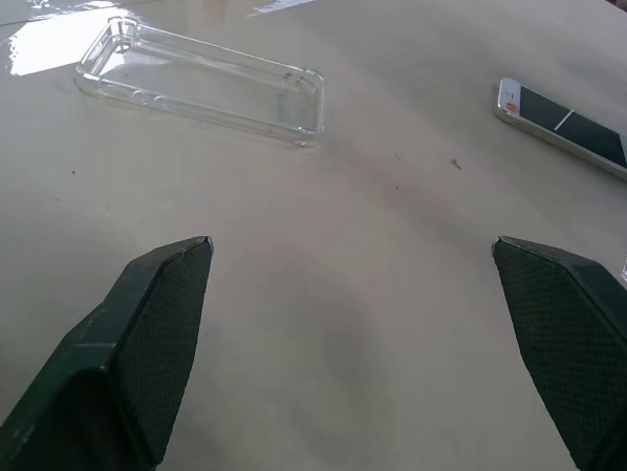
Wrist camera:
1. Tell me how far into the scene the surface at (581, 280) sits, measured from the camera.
I'd estimate 7.0 cm.
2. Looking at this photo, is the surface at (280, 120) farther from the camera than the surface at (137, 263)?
Yes
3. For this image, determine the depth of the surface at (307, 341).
Somewhere near 13.5 cm.
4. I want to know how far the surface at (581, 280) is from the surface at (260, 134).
Somewhere around 15.0 cm.
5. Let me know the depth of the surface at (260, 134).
I'd estimate 19.1 cm.
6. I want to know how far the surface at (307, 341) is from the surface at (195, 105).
Just about 12.0 cm.
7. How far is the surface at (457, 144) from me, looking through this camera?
Its depth is about 23.8 cm.
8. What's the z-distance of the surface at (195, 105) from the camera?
Approximately 18.9 cm.
